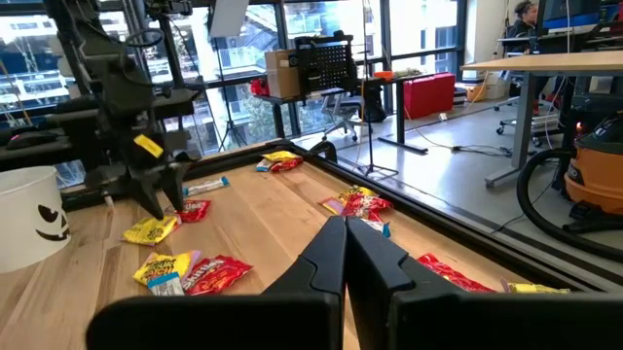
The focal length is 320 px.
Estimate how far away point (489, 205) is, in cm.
213.9
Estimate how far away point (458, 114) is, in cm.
444.0
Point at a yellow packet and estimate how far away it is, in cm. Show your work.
Position in the image: (150, 229)
Endpoints: (121, 235), (175, 229)
Size in the image = √((175 − 121)² + (235 − 229)²) = 54 px
Physical size ≈ 8.3 cm
Distance = focal length × physical size ÷ size in the image = 320 × 8.3 ÷ 54 = 49.2 cm
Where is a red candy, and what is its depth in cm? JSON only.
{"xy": [217, 271], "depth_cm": 37.9}
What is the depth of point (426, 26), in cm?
448.6
